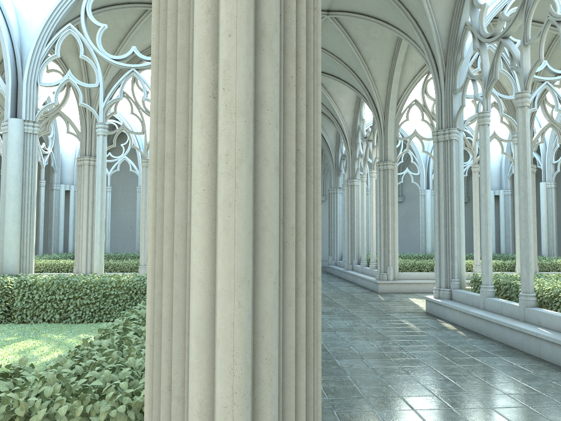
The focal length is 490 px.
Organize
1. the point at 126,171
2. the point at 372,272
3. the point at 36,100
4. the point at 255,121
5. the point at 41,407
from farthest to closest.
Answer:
the point at 126,171, the point at 372,272, the point at 36,100, the point at 41,407, the point at 255,121

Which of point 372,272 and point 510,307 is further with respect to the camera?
point 372,272

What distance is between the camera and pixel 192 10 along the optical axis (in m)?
1.87

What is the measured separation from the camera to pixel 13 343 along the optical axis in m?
7.19

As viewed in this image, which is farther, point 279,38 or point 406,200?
point 406,200

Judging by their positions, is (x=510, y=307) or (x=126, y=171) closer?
(x=510, y=307)

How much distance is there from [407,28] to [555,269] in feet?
32.5

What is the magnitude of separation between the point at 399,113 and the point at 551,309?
920cm

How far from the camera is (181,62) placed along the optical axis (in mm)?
1891

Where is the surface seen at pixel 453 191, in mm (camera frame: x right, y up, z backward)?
(3747, 408, -10500)

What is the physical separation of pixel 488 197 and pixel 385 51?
22.9ft

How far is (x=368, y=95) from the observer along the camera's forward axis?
50.9 feet

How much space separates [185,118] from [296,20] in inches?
23.7

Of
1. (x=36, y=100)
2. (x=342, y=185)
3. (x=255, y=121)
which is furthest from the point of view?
(x=342, y=185)

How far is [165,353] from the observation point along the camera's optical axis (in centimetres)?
185

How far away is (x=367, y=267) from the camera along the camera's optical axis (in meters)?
18.9

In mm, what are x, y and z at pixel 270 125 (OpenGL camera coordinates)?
(-36, 316, -1812)

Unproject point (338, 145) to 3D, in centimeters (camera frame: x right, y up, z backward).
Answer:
(275, 309, -2310)

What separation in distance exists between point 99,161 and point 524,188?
8.10m

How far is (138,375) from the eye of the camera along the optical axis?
2871mm

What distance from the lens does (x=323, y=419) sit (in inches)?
177

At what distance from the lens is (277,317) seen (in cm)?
181

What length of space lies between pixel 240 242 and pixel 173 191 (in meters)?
0.39
